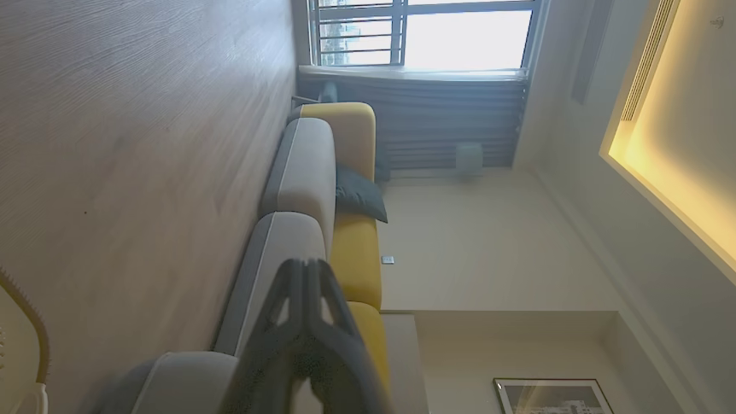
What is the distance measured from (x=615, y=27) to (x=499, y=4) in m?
1.043

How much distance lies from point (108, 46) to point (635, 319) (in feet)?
10.807

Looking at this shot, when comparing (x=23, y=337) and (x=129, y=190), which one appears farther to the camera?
(x=129, y=190)

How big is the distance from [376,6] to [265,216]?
273.4cm

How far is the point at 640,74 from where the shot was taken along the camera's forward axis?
3.378 metres

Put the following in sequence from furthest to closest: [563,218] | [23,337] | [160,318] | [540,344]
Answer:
1. [563,218]
2. [540,344]
3. [160,318]
4. [23,337]

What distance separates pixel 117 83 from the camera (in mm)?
829

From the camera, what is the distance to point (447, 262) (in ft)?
10.395

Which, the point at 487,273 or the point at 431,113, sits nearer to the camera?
the point at 487,273

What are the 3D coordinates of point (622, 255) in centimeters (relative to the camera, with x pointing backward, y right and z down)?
(-340.1, 193.1, 37.6)

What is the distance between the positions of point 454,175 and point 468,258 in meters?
1.322

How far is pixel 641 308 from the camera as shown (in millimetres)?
3012

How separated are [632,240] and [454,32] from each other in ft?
7.985

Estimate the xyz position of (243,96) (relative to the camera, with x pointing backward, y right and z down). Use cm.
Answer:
(-184.9, -56.8, -50.3)

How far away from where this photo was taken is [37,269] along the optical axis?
1.932 ft

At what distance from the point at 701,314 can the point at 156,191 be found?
10.250ft

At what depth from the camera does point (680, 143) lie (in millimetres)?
3164

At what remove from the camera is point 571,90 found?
4109 mm

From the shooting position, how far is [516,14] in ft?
13.967

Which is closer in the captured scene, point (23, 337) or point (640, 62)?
point (23, 337)

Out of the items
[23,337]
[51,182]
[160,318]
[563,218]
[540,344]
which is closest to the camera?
[23,337]

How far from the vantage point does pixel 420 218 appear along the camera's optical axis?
362.5cm

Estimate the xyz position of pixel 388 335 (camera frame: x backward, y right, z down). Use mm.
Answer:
(-2579, 115, 796)
